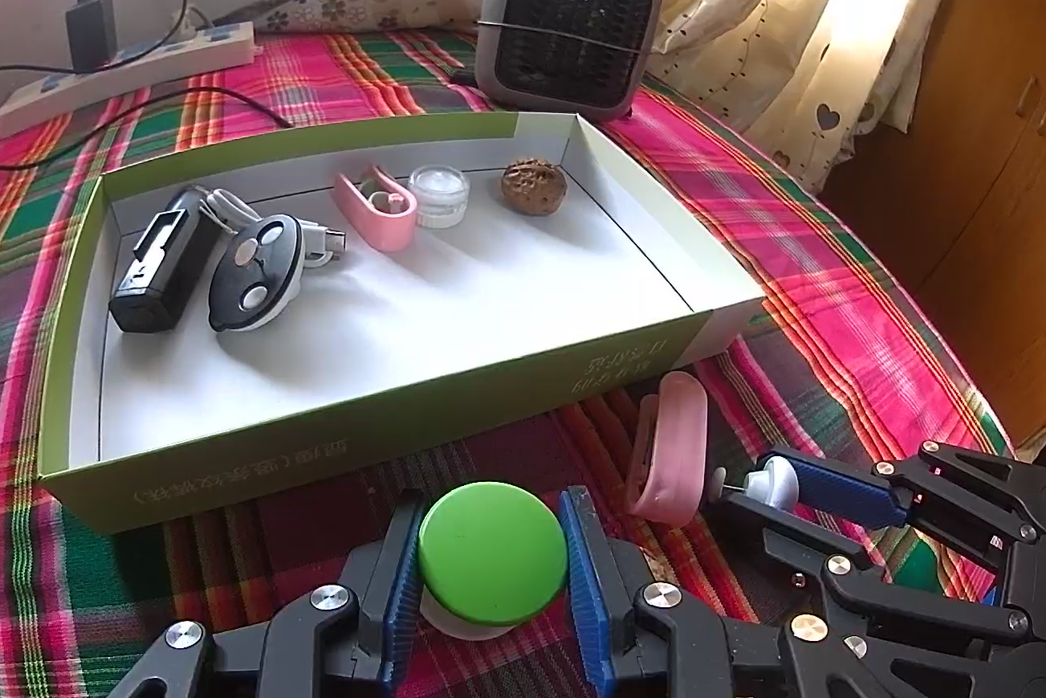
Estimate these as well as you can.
Scanning this image left to right, as in English, would you reach the round remote before or after the centre? -> before
In the picture, if the round remote slid a little to the left, would the sideways gap between the round remote and the grey fan heater widen? -> yes
Would the round remote need a longer hook than the grey fan heater to pull it in to the camera? -> no
Compared with the green lid, does the grey fan heater need the focus ring turned more toward minimum focus? -> no
If the green box seen at column 364, row 440 must leave the photo by the nearest side, which way does it travel, right or left? -> left
In the OpenGL convention, where the camera looks down the negative z axis, which object has a z value nearer to zero, the green lid or the round remote? -> the green lid
